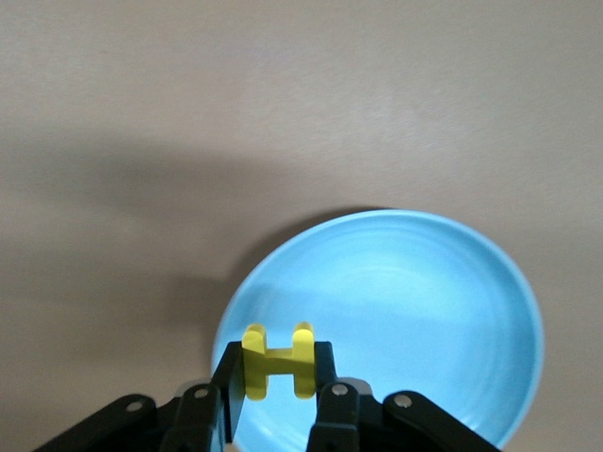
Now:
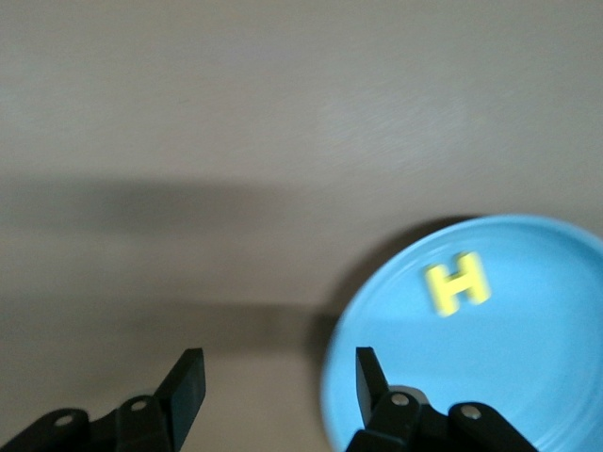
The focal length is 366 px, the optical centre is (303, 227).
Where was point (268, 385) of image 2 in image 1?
[169, 349]
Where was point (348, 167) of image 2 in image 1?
[267, 142]
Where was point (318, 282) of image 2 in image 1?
[228, 253]
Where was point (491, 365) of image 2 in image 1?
[390, 357]
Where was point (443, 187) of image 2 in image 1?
[361, 176]
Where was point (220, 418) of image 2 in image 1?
[118, 376]
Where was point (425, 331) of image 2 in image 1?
[328, 316]
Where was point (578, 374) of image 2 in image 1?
[472, 374]
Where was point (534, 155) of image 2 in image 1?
[455, 156]
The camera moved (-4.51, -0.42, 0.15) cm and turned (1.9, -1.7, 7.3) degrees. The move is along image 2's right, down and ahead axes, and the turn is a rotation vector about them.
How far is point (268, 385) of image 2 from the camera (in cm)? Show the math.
Match in image 1: (169, 349)
Lens distortion: small
Without the rotation = (169, 349) rotated by (-1.9, 1.7, -7.3) degrees = (197, 377)
Shift in x = 197 - 268 = -71 px
Pixels from centre = 197 - 303 = -106 px
Depth = (focal length · move right - pixels from centre · move ahead) / shift = (366 · (-4.51) - (-106) · 0.15) / (-71) = (-1650.66 - (-15.9)) / (-71) = -1634.76 / (-71) = 23.0 cm
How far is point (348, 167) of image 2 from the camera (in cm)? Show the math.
Match in image 1: (267, 142)
Lens distortion: small
Without the rotation = (267, 142) rotated by (-1.9, 1.7, -7.3) degrees = (268, 159)
Shift in x = 268 - 348 = -80 px
Pixels from centre = 268 - 303 = -35 px
Depth = (focal length · move right - pixels from centre · move ahead) / shift = (366 · (-4.51) - (-35) · 0.15) / (-80) = (-1650.66 - (-5.25)) / (-80) = -1645.41 / (-80) = 20.6 cm
